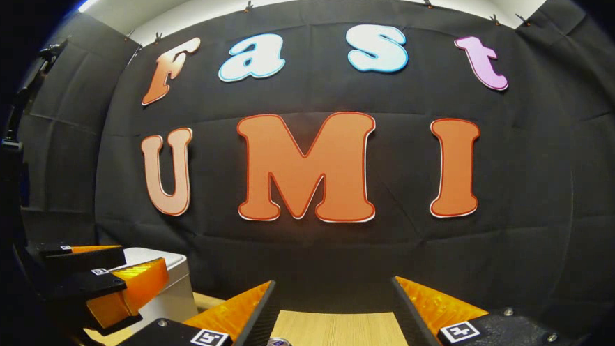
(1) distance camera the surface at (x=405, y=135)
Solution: approximately 54.7 centimetres
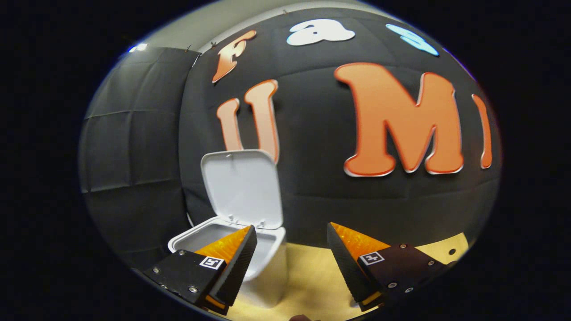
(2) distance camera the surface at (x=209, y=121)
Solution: approximately 46.3 centimetres
